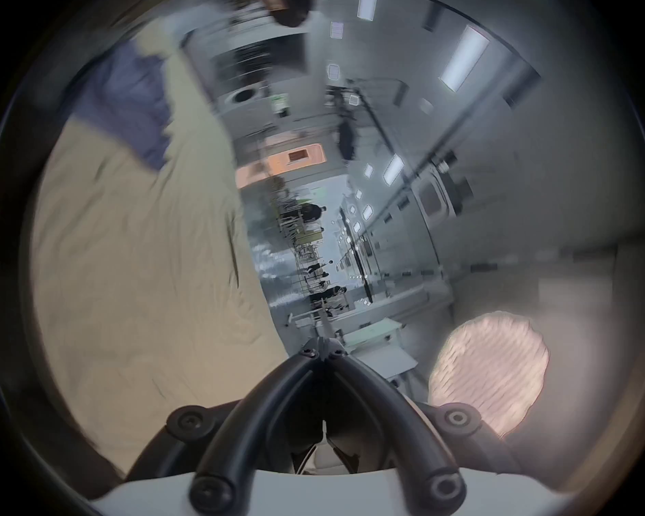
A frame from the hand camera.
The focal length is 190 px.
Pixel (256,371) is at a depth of 0.68 m.
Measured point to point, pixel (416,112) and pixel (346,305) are 7.19 m apart.
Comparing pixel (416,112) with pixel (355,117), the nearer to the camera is pixel (416,112).
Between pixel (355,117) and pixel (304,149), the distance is 2.50 m.
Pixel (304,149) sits 7.22 m from the camera.
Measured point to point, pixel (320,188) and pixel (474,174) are 5.51 m apart.
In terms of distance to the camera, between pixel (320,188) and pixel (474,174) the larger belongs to pixel (320,188).
